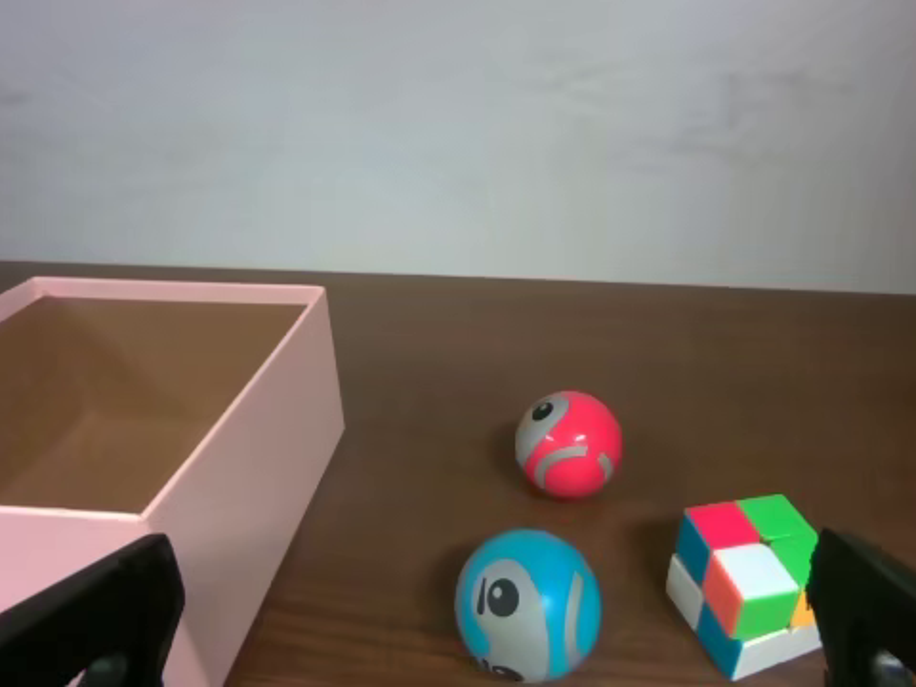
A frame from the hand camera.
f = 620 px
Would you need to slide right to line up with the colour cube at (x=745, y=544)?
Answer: Yes.
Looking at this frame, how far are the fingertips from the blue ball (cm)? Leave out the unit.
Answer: 15.2
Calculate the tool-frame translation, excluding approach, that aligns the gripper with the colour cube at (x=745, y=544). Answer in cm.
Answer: 11.1 to the right, 11.5 down
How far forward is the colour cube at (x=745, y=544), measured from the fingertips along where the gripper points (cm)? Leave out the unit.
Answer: 12.9
